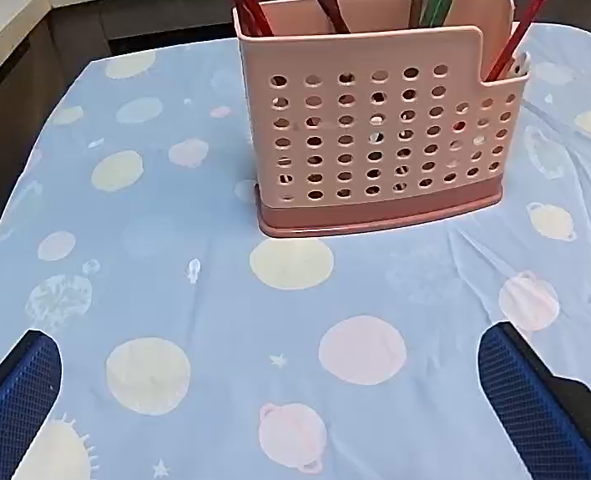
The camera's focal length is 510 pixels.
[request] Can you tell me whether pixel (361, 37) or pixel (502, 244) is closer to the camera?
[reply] pixel (361, 37)
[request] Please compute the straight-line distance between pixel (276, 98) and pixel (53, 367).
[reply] 21.1 centimeters
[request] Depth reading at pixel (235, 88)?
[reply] 49.7 centimeters
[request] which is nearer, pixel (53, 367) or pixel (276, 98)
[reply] pixel (53, 367)
